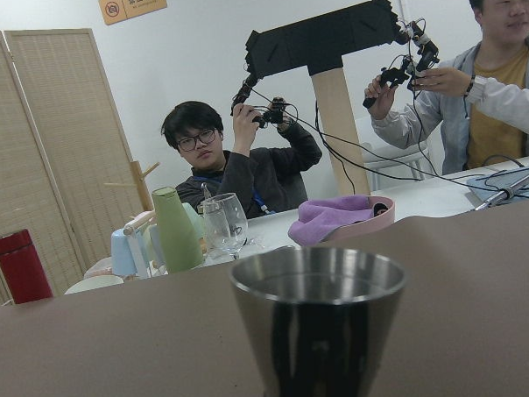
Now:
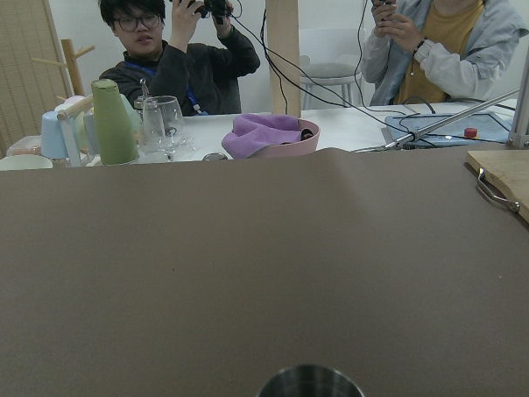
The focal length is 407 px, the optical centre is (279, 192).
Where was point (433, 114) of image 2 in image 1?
[521, 168]
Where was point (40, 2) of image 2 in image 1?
[119, 140]
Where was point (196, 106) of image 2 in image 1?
[263, 207]
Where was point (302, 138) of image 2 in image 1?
[376, 214]
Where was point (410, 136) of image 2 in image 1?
[502, 193]
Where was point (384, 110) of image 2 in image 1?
[462, 176]
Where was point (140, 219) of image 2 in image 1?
[201, 327]
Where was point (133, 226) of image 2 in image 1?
[193, 336]
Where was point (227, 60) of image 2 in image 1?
[289, 158]
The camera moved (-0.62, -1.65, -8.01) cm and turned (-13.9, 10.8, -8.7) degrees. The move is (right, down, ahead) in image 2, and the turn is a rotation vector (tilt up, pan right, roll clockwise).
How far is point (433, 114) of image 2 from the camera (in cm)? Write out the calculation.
Same point in image 1: (521, 168)
Lens distortion: small
With the camera's turn undone = (521, 168) rotated by (13.9, -10.8, 8.7) degrees = (440, 102)
Disparity in y = 102 − 114 = -12 px
Pixels from centre = 102 − 192 = -90 px
Depth = (focal length × move down − pixels from centre × move ahead) / disparity = (407 × (-1.65) − (-90) × (-8.01)) / (-12) = (-671.55 − 720.9) / (-12) = -1392.45 / (-12) = 116.0 cm
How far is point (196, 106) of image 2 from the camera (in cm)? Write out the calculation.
Same point in image 1: (263, 207)
Lens distortion: small
With the camera's turn undone = (263, 207) rotated by (13.9, -10.8, 8.7) degrees = (189, 97)
Disparity in y = 97 − 106 = -9 px, too small to triangulate
Depth ≈ 144.1 cm
